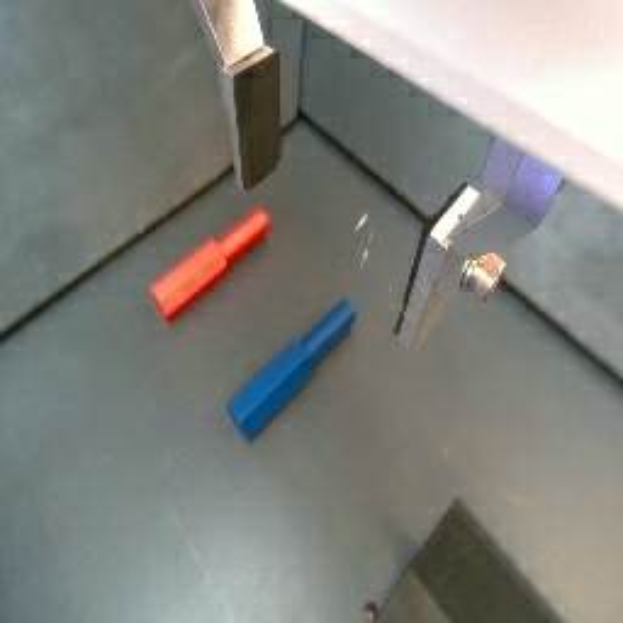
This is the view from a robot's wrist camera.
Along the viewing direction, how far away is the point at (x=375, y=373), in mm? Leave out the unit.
266
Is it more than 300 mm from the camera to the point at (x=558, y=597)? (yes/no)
no
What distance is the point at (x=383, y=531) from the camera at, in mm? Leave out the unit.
220
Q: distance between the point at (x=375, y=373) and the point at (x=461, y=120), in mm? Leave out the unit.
174
